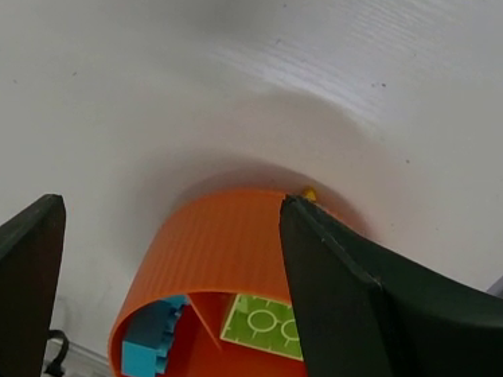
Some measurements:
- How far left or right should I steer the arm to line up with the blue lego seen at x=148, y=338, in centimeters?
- 1.4 cm left
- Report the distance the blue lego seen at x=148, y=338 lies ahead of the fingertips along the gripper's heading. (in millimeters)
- about 20 mm
